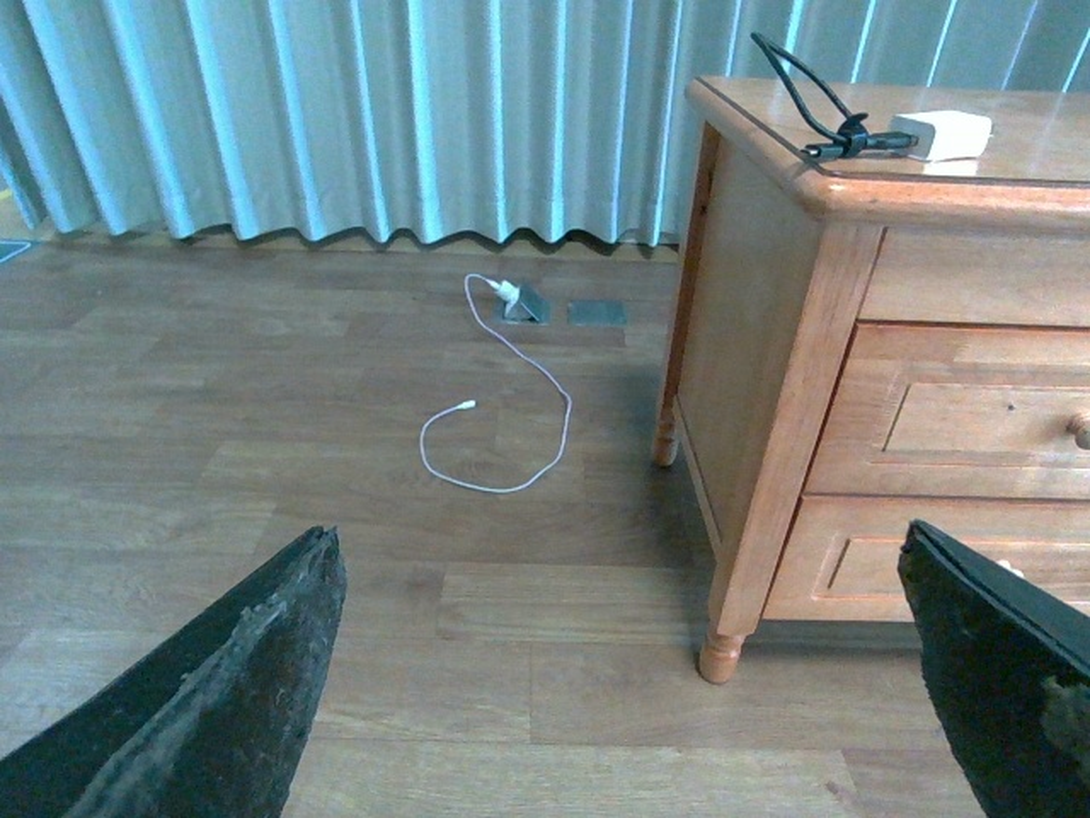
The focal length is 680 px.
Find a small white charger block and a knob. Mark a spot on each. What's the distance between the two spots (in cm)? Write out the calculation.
Small white charger block: pixel (951, 135), depth ≈ 41.1 cm
Knob: pixel (1080, 425), depth ≈ 48.8 cm
Offset across the image ≈ 22.6 cm
Depth offset = 48.8 - 41.1 = 7.7 cm
Distance = √(offset across the image² + depth offset²) = √(22.6² + 7.7²) = 23.9 cm
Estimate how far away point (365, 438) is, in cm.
105.2
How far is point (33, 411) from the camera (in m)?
1.10
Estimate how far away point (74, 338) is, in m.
1.32
